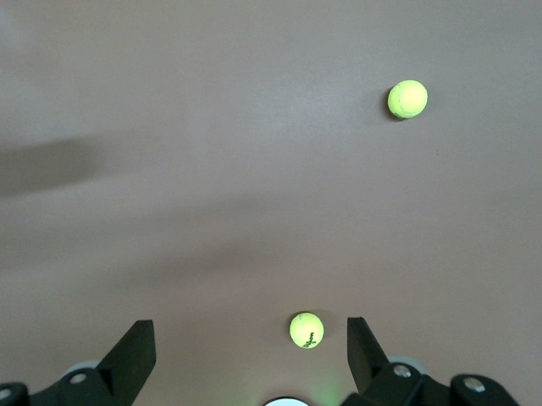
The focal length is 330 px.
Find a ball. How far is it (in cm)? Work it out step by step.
Location: (407, 99)
Edges: (388, 98), (427, 98)
Apparent span = 427 − 388 = 39 px
Real span ≈ 6.5 cm
Distance from the camera = focal length × real span ÷ apparent span = 330 × 6.5 ÷ 39 = 55.0 cm
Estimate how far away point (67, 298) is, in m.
0.68
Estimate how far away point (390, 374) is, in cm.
10.4
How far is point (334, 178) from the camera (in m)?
0.65
